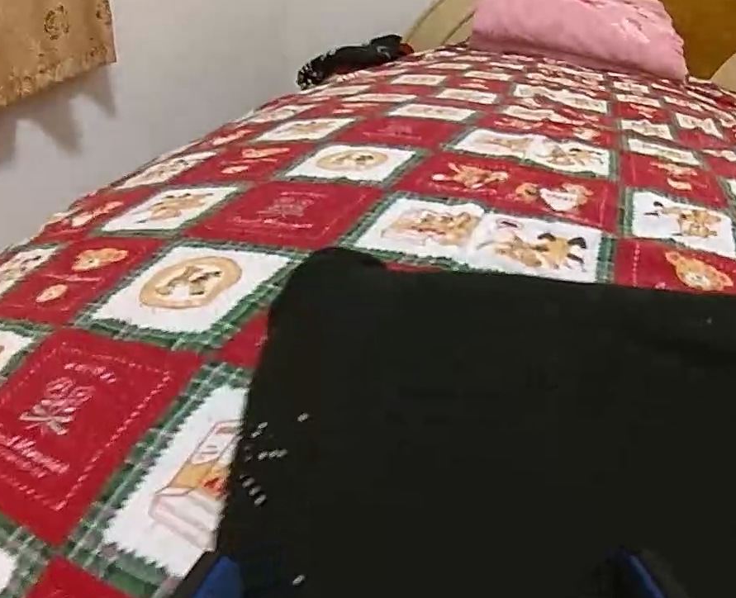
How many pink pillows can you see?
There is one pink pillow.

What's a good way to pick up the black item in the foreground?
It looks like soft fabric, so pinch it by an edge or corner and lift it gently without catching the bedspread underneath.

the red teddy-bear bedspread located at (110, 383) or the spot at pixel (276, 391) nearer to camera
The spot at pixel (276, 391).

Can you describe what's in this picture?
A bed with a red, white and green patchwork-style bedspread printed with bears has a black cloth item in the foreground, a pink pillow at the far end, and a dark bundle near the wall.

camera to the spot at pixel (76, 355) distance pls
20.8 cm.

